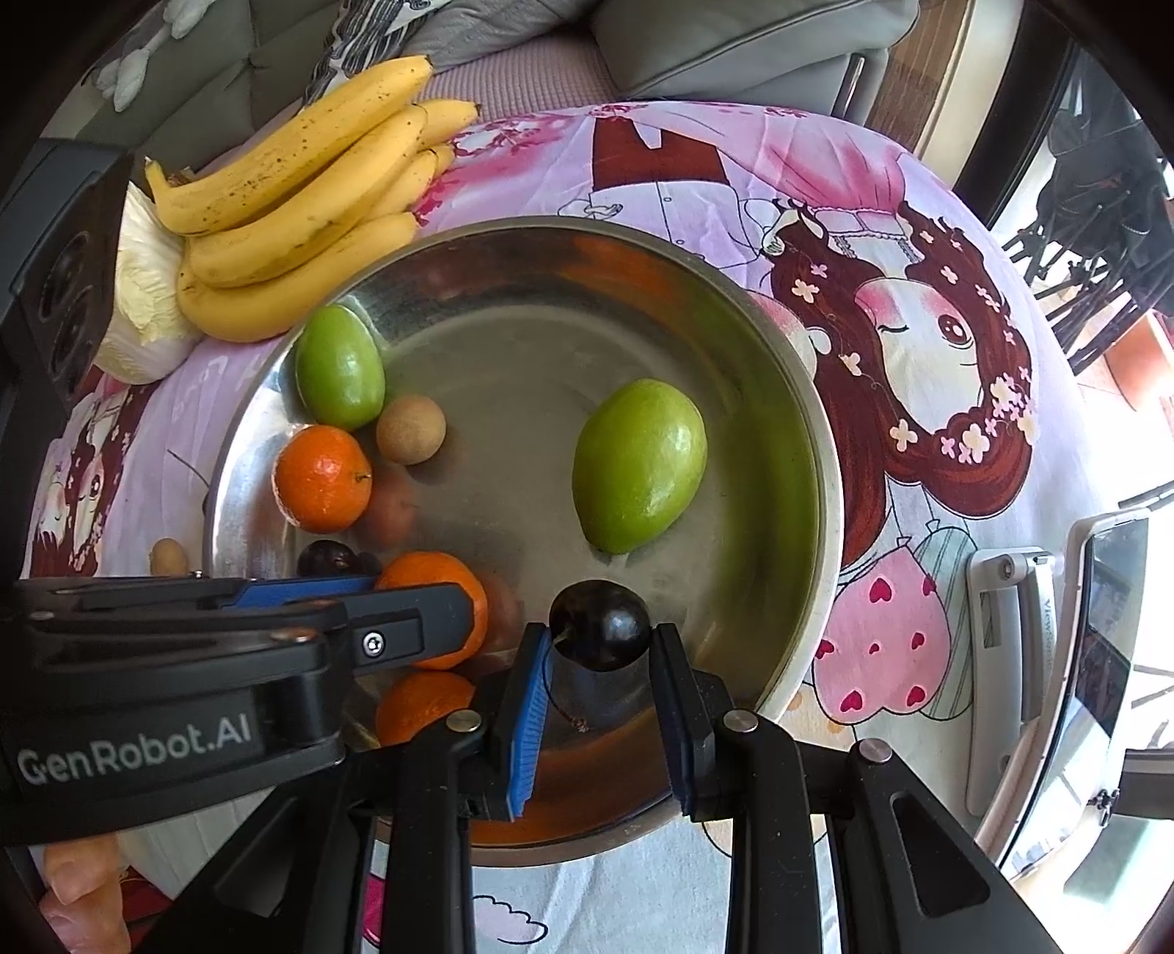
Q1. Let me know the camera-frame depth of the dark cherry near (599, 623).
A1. 11.2 centimetres

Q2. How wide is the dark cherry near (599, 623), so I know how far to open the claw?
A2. 2.7 centimetres

